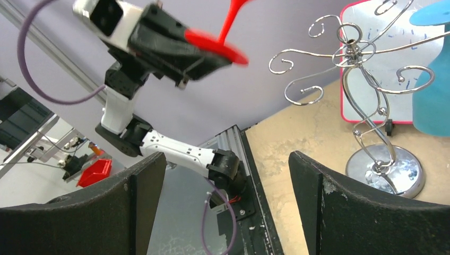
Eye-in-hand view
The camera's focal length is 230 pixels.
- the red disc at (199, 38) left/right from fingers: 3.4 cm to the left
- tool tip to the red disc along axis: 17.2 cm
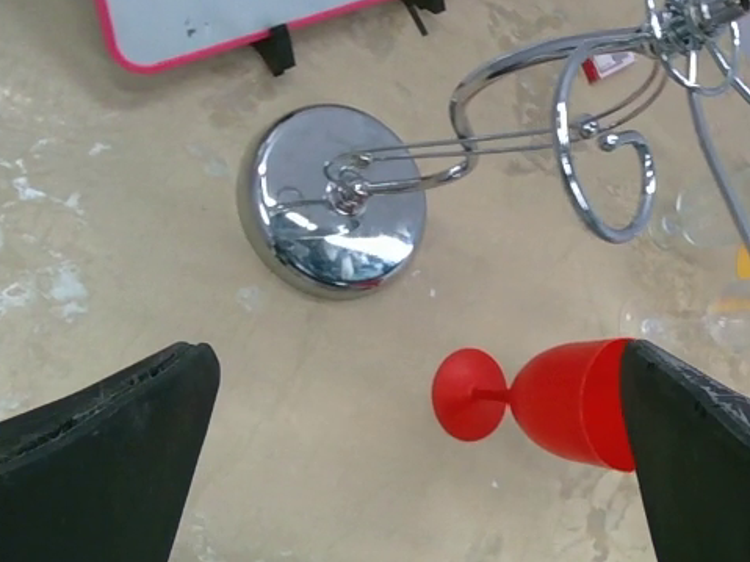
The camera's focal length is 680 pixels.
- the red disc left/right from fingers: 2.5 cm to the right
- tool tip to the red disc along axis: 21.2 cm
